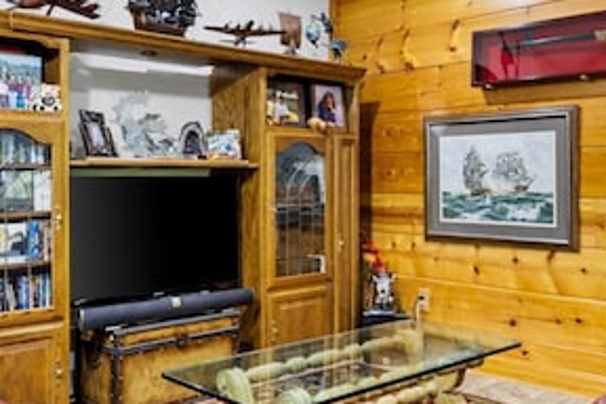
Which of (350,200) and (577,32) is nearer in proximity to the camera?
(577,32)

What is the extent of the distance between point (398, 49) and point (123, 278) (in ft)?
7.52

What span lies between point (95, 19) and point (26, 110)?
0.73 m

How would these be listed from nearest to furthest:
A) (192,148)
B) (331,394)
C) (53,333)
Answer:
(331,394), (53,333), (192,148)

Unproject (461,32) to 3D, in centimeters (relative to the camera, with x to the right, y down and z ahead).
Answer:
(97, -103, 449)

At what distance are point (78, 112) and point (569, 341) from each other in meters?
2.90

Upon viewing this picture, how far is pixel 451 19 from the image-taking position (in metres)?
4.55

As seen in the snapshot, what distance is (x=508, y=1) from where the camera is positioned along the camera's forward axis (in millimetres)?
4258

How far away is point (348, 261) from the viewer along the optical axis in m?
4.74

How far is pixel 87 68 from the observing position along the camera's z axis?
13.4 ft

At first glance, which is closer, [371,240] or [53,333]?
[53,333]

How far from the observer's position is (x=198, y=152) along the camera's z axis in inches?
169

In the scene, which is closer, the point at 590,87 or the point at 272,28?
the point at 590,87

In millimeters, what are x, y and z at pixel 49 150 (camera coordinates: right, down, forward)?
(-1179, -243, 3534)

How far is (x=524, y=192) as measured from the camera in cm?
418

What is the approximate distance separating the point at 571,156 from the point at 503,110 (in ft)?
1.69

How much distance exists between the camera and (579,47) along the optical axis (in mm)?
3900

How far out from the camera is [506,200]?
168 inches

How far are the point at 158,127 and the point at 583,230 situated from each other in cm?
240

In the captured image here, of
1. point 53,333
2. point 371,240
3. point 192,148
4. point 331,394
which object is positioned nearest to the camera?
point 331,394

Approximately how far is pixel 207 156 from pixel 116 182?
567 mm

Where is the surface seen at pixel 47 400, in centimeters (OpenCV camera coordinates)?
(-118, 92, 354)

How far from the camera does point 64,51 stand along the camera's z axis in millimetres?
3548
